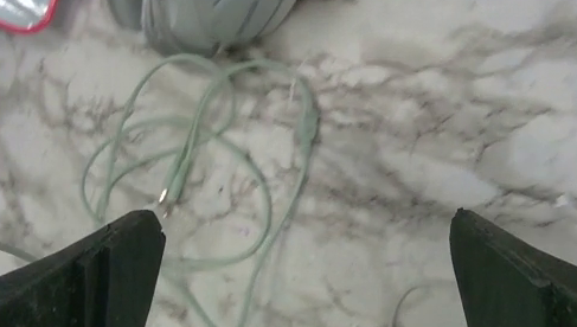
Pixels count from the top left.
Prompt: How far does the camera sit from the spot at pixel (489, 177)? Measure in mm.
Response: It's 298 millimetres away.

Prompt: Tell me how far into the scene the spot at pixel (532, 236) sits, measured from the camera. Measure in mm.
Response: Around 282 millimetres.

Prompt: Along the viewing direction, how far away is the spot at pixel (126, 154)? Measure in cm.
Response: Maybe 45.1 centimetres.

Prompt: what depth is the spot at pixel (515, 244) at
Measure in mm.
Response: Approximately 109 millimetres.

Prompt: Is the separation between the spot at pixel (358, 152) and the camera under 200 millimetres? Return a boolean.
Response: False

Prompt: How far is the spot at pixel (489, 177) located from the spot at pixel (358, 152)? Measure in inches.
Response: The distance is about 3.4 inches.

